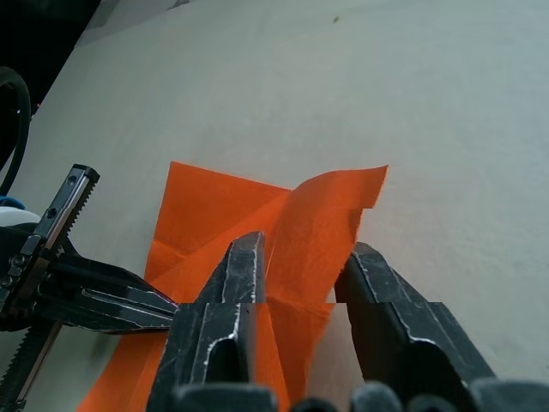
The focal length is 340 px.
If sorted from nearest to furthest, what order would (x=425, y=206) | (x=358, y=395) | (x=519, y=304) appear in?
(x=358, y=395) < (x=519, y=304) < (x=425, y=206)

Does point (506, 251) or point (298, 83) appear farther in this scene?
point (298, 83)

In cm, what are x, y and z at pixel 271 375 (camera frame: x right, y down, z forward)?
(-0.1, 4.9, 9.6)

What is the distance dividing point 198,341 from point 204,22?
318 millimetres

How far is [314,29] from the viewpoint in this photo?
203 millimetres

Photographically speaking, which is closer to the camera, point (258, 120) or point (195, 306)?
point (195, 306)

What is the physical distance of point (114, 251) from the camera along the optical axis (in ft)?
0.781

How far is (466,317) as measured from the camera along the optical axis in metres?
0.102

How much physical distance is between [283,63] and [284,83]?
0.017 metres

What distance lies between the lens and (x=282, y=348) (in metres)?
0.098

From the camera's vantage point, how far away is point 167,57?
1.062 feet

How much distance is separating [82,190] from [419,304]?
0.156 m

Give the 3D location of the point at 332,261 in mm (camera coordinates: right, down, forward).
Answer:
(17, 17, 99)

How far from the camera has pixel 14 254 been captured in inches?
5.81

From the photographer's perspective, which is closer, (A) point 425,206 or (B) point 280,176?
(A) point 425,206

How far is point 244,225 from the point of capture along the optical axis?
0.170 metres

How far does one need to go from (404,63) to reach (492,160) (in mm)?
64

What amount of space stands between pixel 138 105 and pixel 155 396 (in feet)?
1.013

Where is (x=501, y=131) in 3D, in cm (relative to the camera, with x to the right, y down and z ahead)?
(8.0, -2.5, 11.7)

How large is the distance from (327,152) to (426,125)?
45 mm

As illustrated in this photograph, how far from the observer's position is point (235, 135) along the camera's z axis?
0.207 meters

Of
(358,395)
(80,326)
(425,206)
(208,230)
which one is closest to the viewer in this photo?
(358,395)

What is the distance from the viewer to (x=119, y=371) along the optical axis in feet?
0.600
